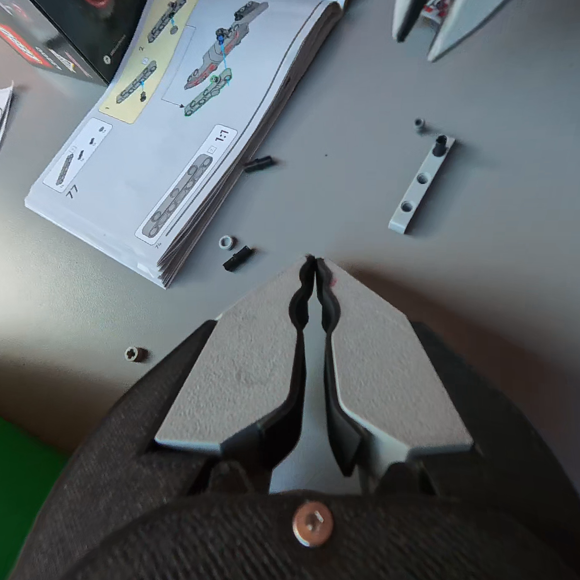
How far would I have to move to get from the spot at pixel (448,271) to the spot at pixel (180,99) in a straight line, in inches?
Approximately 7.4 inches.
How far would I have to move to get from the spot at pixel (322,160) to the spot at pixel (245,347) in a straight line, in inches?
Approximately 5.1 inches.
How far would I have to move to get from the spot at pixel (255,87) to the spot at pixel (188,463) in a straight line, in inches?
Approximately 7.8 inches.
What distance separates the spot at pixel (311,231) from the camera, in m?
Approximately 0.169 metres.
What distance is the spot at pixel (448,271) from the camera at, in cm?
Approximately 14.5 centimetres.
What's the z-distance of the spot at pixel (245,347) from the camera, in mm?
Approximately 88 millimetres.
